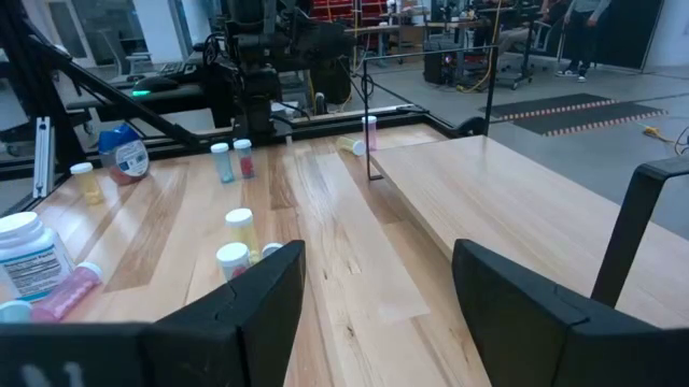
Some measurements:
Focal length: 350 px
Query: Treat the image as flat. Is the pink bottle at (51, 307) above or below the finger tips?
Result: Below.
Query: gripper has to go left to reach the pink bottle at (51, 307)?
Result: yes
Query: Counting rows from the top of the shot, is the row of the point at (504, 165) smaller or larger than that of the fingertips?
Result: Smaller.
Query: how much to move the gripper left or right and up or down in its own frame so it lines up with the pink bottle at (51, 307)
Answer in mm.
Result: Left 293 mm, down 159 mm.
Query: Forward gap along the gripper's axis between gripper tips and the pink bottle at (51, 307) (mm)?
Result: Approx. 170 mm.
